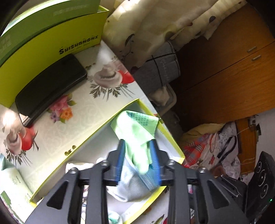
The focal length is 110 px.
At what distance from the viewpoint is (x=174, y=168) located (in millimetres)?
69

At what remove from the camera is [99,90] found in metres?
0.185

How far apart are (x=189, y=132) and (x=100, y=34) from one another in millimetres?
926

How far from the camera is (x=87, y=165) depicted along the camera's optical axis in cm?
12.2

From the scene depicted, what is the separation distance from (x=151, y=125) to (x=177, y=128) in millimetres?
927

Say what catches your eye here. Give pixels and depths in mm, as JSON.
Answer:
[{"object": "blue mask", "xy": [147, 177], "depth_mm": 142}, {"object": "yellow tray", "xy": [170, 137], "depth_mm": 185}]

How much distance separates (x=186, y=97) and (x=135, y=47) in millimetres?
694

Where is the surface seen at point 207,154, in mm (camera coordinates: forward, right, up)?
(711, 605, -327)

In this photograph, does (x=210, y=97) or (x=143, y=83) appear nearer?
(x=143, y=83)

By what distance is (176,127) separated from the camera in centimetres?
100.1

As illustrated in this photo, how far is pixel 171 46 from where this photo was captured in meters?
0.486

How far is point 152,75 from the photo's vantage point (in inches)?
18.23

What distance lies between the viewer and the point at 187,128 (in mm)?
990

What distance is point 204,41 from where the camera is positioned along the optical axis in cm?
44.8

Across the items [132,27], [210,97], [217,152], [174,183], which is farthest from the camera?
[217,152]

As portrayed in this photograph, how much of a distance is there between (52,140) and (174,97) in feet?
2.410

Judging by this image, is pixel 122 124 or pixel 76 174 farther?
pixel 122 124

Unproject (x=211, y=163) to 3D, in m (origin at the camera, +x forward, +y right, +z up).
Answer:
(0.718, 0.684, -0.437)
